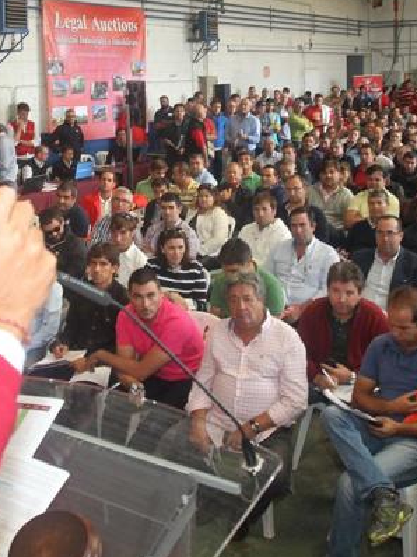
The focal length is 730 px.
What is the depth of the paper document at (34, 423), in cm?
142.3
